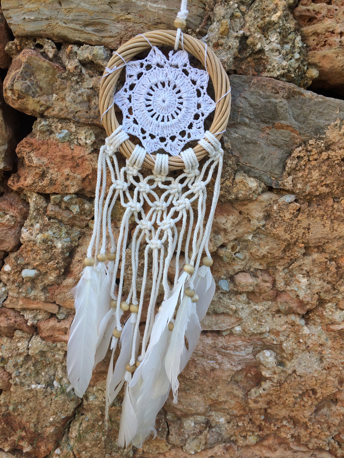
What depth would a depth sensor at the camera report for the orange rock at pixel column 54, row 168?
48.8 centimeters
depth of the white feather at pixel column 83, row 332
47.7 centimeters
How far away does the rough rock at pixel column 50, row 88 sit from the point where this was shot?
47.3 centimeters
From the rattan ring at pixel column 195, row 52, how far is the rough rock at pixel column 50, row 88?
18.3 centimeters
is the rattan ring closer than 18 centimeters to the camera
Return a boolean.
False
